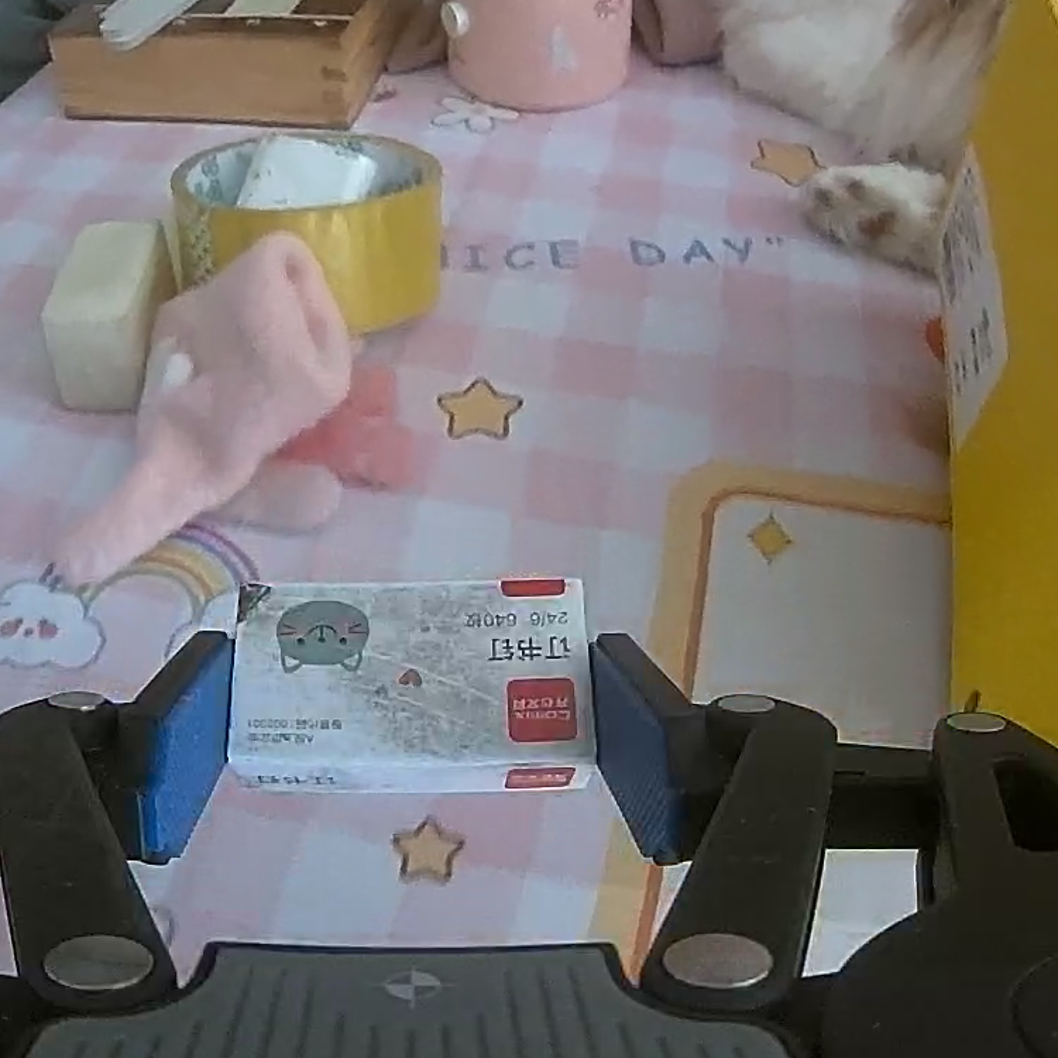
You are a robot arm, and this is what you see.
If you cut the picture in two and binned the half with the yellow tape roll, which half, right or left, did you bin? left
If the image were mirrored left-to-right, which side would the beige block at (x=103, y=332) be on relative to the yellow tape roll, right or left? right
Which side of centre, right or left, is the only one the pink glove is present in? left
Turning the camera which way, left or right, would succeed in moving the pink glove toward the centre of the frame? left
